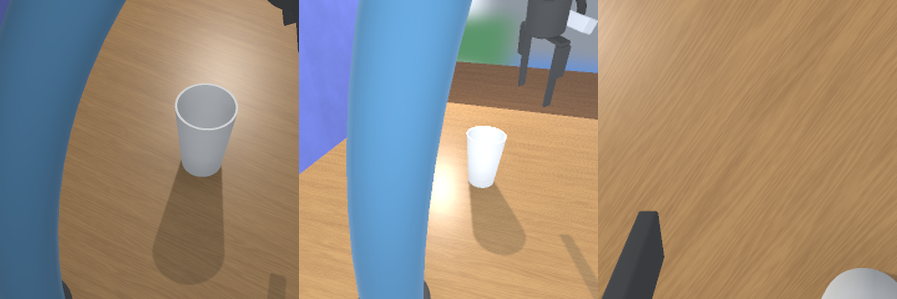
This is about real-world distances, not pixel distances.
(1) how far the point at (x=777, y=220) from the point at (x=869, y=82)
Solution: about 10.7 cm
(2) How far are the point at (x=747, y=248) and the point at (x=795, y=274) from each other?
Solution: about 3.7 cm
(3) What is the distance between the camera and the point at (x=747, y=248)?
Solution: about 32.6 cm
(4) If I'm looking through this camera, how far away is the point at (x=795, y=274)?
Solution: about 31.9 cm
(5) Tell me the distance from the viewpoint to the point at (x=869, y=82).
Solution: about 28.8 cm
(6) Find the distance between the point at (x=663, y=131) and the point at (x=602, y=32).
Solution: about 7.6 cm
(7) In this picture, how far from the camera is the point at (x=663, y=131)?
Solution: about 32.9 cm
